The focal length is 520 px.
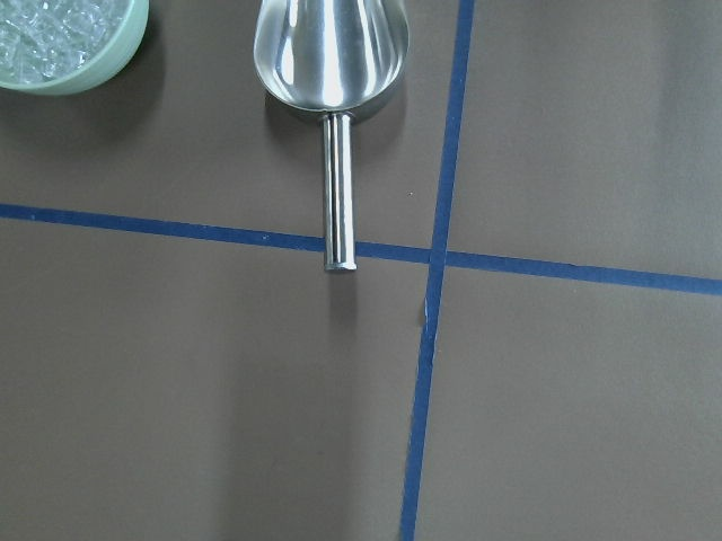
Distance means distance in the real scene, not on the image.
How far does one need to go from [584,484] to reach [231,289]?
26.4cm

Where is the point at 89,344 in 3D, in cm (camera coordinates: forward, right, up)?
(36.2, -18.9, -5.3)

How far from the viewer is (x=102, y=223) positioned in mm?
366

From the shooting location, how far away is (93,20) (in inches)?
13.30

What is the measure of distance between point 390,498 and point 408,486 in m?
0.01

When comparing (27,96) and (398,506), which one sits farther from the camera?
(27,96)

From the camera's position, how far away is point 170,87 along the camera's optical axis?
368mm

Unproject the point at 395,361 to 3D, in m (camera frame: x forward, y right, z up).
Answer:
(0.346, 0.022, -0.061)

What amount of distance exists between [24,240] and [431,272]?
0.29 metres

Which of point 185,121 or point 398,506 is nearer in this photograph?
point 398,506

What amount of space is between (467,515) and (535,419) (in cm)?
7.6

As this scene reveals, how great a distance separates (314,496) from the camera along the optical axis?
34.5 centimetres

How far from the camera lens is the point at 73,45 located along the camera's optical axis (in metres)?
0.34

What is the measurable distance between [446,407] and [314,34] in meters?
0.26

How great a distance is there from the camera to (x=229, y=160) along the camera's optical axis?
0.36 m

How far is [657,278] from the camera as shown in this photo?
33.6 cm

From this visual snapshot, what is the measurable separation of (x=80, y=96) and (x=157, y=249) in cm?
12.5

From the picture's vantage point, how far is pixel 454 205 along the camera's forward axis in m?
0.35

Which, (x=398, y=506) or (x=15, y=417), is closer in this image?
(x=398, y=506)

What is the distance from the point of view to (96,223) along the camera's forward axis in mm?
367

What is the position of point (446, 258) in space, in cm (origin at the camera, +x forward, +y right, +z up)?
(34.7, 5.6, 0.7)
